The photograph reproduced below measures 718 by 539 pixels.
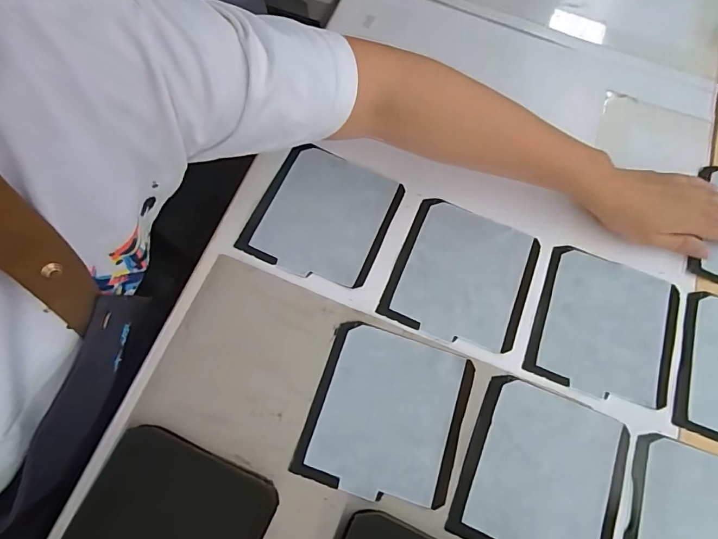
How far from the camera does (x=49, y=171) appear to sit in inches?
8.34

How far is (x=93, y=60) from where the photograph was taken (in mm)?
203

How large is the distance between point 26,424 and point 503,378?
36.4cm

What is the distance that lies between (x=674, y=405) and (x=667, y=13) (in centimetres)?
49.2

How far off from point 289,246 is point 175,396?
6.43 inches

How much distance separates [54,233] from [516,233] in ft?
1.247

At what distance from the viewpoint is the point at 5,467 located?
28.6cm

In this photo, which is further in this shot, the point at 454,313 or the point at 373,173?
the point at 373,173

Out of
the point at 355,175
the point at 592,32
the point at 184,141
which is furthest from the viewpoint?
the point at 592,32

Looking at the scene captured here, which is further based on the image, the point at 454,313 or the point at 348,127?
the point at 454,313

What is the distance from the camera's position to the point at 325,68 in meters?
0.291

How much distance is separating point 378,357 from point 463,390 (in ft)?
0.256

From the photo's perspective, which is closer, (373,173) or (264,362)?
(264,362)

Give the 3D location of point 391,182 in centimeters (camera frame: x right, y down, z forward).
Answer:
(3.4, -8.9, 44.2)

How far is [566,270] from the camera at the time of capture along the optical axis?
1.378 ft

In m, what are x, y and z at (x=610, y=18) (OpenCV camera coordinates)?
(0.315, -0.314, 0.538)

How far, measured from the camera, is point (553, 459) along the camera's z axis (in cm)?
35.9

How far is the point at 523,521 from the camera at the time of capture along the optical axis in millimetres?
342

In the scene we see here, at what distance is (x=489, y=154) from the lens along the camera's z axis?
0.381m

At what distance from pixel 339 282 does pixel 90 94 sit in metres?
0.246

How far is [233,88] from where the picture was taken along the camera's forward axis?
0.263 meters

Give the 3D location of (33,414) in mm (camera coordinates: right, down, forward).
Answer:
(-219, 98, 288)

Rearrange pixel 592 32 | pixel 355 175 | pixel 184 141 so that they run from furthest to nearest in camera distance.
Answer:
pixel 592 32 → pixel 355 175 → pixel 184 141
